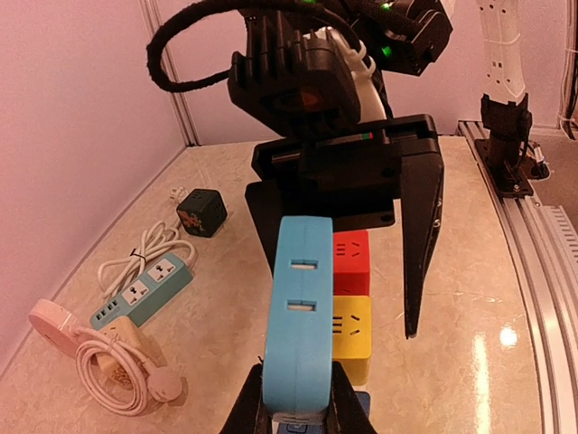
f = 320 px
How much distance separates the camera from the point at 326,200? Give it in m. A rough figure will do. About 0.17 metres
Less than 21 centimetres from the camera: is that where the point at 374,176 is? Yep
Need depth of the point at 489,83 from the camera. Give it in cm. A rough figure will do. About 40 centimetres
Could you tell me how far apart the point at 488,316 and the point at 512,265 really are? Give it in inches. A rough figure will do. About 4 inches
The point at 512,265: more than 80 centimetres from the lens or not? Nope
